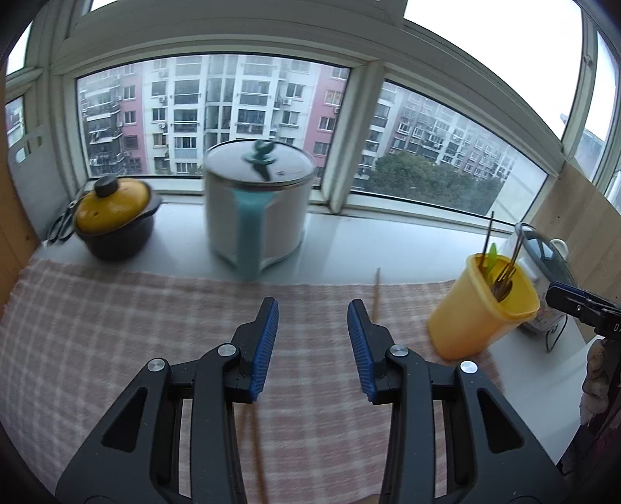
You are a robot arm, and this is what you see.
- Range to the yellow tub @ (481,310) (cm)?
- Around 22.9 centimetres.
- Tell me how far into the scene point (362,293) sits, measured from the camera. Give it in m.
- Approximately 0.371 metres.
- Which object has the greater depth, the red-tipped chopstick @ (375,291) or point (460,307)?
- The red-tipped chopstick @ (375,291) is farther.
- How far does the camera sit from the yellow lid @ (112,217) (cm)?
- 26.3 centimetres.
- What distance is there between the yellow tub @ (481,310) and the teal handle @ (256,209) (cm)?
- They're about 29.5 centimetres apart.
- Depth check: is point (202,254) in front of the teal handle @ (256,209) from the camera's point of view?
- No.
